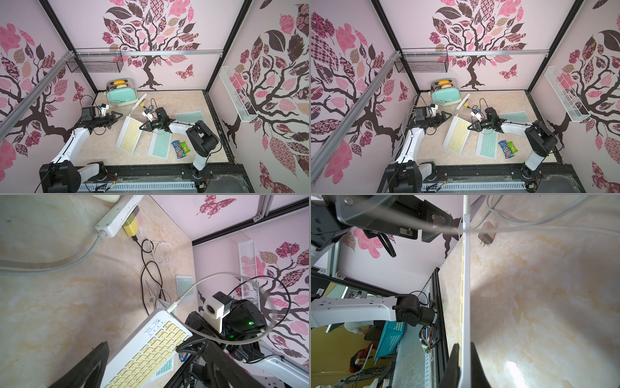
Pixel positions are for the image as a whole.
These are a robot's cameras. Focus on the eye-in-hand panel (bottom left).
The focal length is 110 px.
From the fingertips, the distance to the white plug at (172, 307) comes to 6.6 cm.
